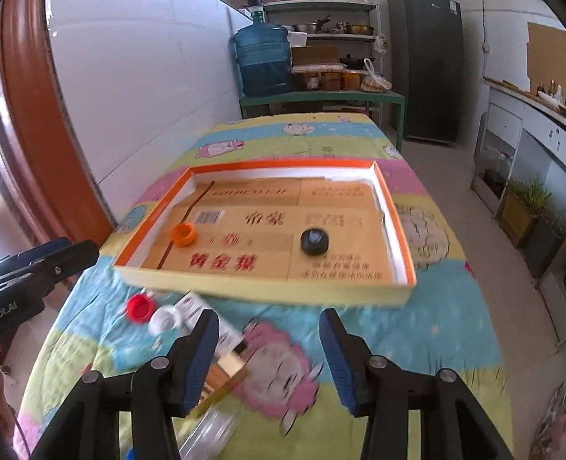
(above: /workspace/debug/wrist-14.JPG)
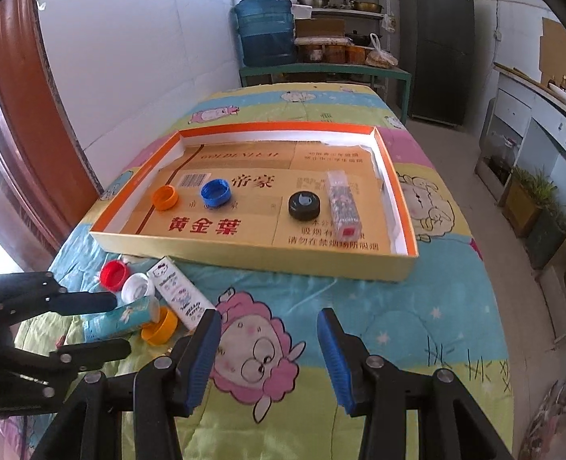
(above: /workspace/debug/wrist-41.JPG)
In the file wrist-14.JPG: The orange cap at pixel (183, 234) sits 286 millimetres from the camera.
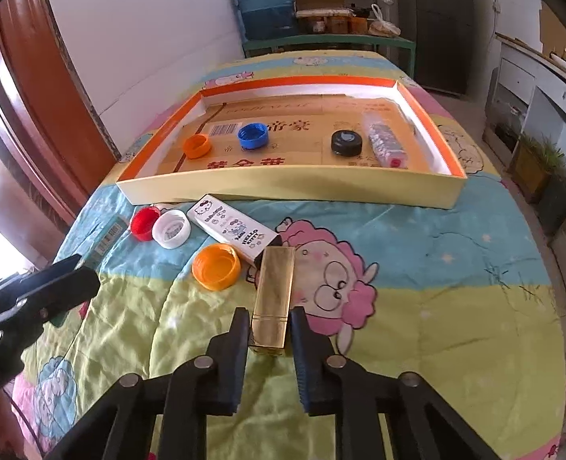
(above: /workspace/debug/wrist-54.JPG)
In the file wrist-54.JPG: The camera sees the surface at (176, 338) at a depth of 128 millimetres.
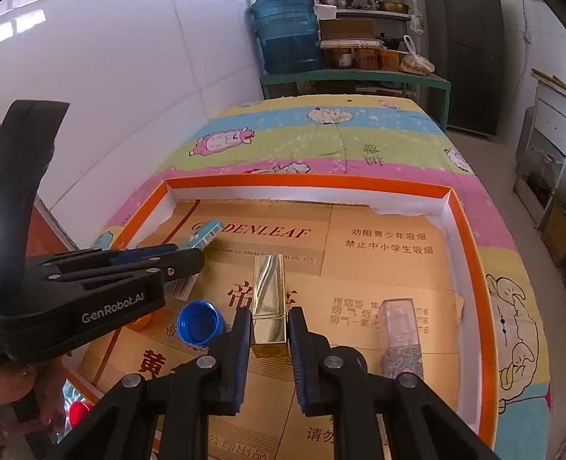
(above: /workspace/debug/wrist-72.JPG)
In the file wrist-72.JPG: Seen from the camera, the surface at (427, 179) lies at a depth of 247 millimetres.
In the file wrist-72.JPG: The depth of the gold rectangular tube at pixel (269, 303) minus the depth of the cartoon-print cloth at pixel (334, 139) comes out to -215 millimetres.
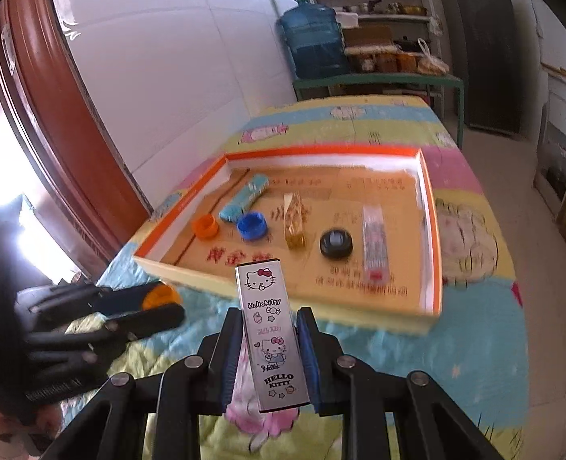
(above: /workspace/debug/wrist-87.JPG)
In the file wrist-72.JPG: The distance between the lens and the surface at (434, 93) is 1584 millimetres.
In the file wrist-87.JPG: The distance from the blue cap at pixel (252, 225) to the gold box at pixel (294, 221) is 49 millimetres.
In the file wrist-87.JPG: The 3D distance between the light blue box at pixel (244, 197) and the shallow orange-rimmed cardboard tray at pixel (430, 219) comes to 207 millimetres.
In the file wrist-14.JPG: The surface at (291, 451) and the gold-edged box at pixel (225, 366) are 78 millimetres apart.
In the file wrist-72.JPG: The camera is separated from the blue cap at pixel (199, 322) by 150 millimetres.
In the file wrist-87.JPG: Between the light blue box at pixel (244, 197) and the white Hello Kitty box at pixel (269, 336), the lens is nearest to the white Hello Kitty box.
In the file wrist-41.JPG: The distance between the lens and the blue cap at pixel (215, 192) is 255 millimetres.
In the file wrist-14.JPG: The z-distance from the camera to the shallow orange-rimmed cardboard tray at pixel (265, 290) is 199 millimetres.
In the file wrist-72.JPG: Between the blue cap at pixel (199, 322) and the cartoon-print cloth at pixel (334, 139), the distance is 304 millimetres.
